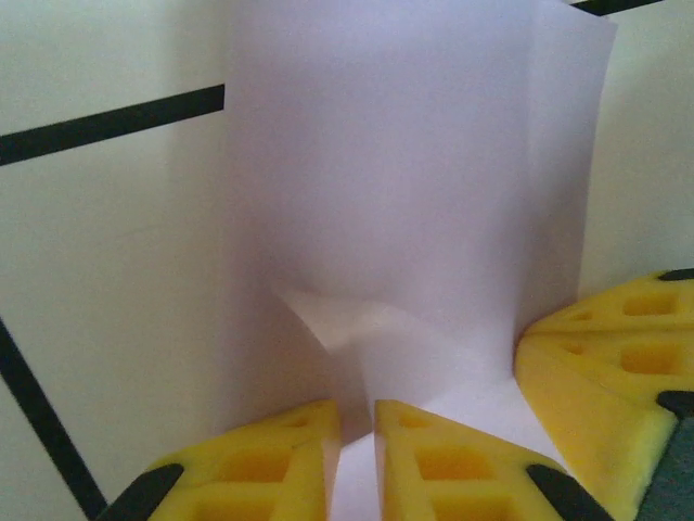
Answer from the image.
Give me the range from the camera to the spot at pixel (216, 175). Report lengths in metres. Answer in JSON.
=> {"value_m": 0.075}
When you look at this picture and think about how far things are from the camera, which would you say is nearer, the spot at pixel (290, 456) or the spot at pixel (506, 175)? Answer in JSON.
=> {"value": "spot at pixel (290, 456)"}
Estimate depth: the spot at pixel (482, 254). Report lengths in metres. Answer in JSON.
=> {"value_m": 0.101}
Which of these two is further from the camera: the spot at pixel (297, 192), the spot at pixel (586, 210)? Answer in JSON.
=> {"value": "spot at pixel (586, 210)"}
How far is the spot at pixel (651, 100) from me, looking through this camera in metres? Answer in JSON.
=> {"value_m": 0.114}
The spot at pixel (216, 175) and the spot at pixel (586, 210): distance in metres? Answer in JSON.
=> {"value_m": 0.094}
